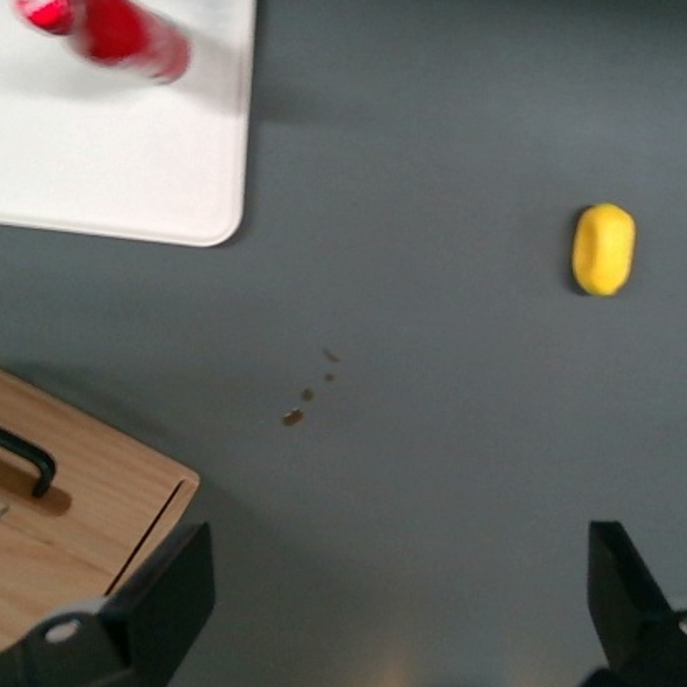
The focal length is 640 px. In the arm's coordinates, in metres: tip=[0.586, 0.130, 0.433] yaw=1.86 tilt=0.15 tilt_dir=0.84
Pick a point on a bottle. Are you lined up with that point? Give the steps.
Bottle: pixel (106, 28)
Where the gripper would land: (385, 252)
Error right in the image ≈ -0.171 m
Error up in the image ≈ 0.170 m
Image right, in the arm's axes = (cos(yaw), sin(yaw)) = (cos(1.86), sin(1.86)) = (-0.285, 0.958)
Image up, in the arm's axes = (-sin(yaw), cos(yaw)) = (-0.958, -0.285)
Move = error right × image right + error up × image up = -0.171 × (-0.285, 0.958) + 0.170 × (-0.958, -0.285) = (-0.114, -0.212) m
Goal = tip + move = (0.586, 0.130) + (-0.114, -0.212) = (0.472, -0.082) m
Distance to move = √((-0.114)² + (-0.212)²) = 0.241 m
Lined up (within 0.02 m)? 0.241 ≥ 0.02, so no
